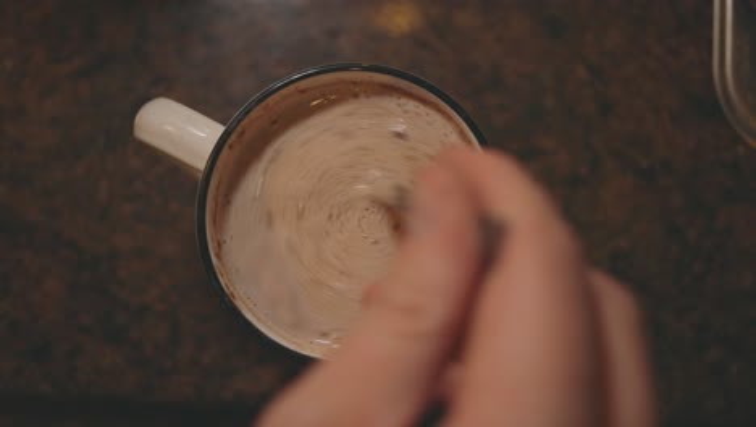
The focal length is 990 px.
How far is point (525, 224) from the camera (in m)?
0.19
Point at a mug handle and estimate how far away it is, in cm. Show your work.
Position in the image: (176, 131)
Edges: (138, 112), (212, 149)
Size in pixels = sqrt((212 - 138)^2 + (149 - 112)^2) = 83 px
Real size: about 2.4 cm
Distance = focal length * real size / size in pixels = 990 * 2.4 / 83 = 28.6 cm
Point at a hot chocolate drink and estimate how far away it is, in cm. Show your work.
Position in the image: (320, 198)
Edges: (252, 321), (385, 75)
Size in pixels = sqrt((385 - 252)^2 + (321 - 75)^2) = 280 px
Real size: about 8.4 cm
Distance = focal length * real size / size in pixels = 990 * 8.4 / 280 = 29.7 cm
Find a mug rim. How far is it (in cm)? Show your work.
Position in the image: (244, 115)
Edges: (199, 251), (399, 70)
Size in pixels = sqrt((399 - 199)^2 + (251 - 70)^2) = 270 px
Real size: about 7.7 cm
Distance = focal length * real size / size in pixels = 990 * 7.7 / 270 = 28.2 cm
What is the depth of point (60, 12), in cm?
34.9
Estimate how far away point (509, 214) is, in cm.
19.6
